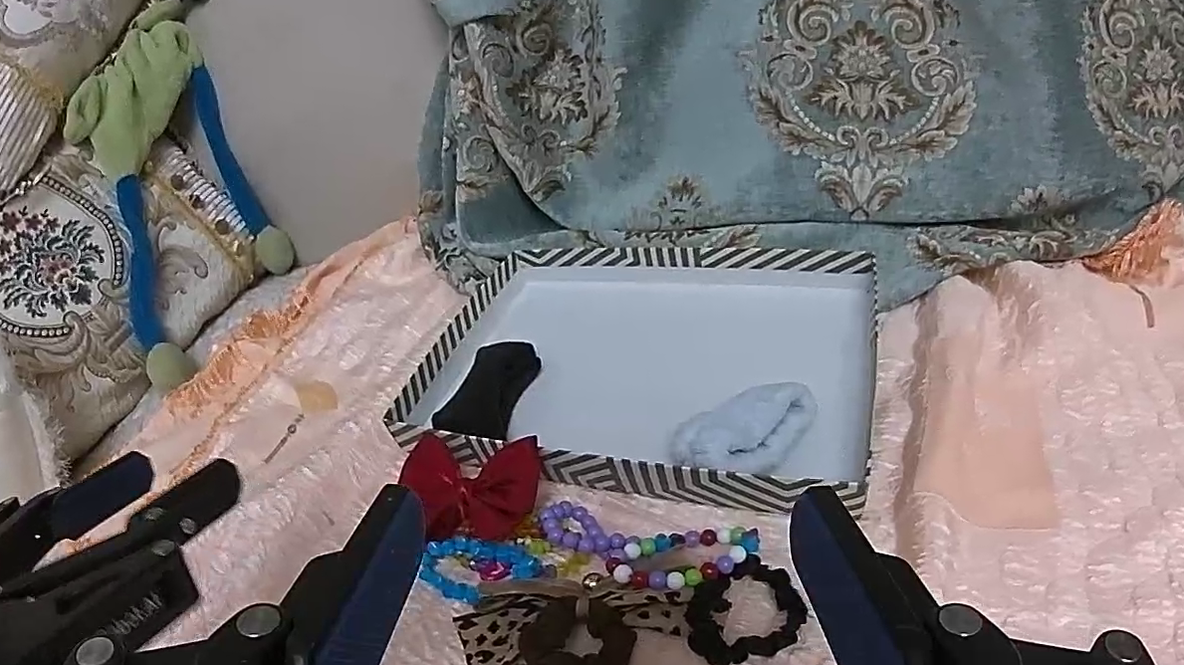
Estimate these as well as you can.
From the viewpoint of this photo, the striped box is 34 cm away.
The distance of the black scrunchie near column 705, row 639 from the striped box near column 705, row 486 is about 9 cm.
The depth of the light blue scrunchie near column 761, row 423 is 34 cm.
